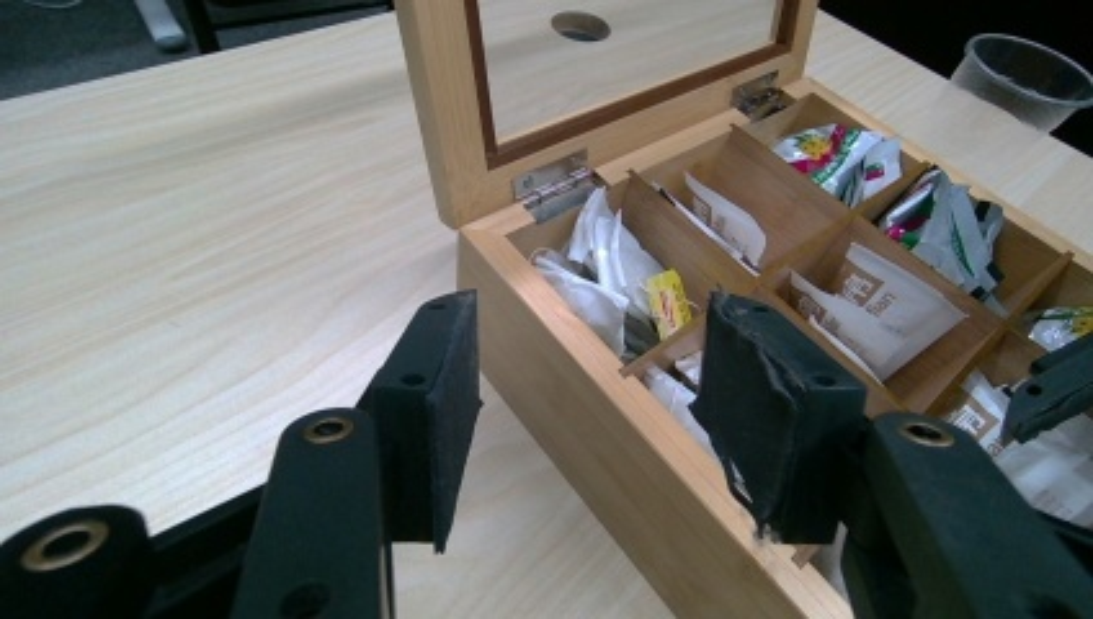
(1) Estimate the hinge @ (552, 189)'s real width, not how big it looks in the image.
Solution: About 1.8 centimeters
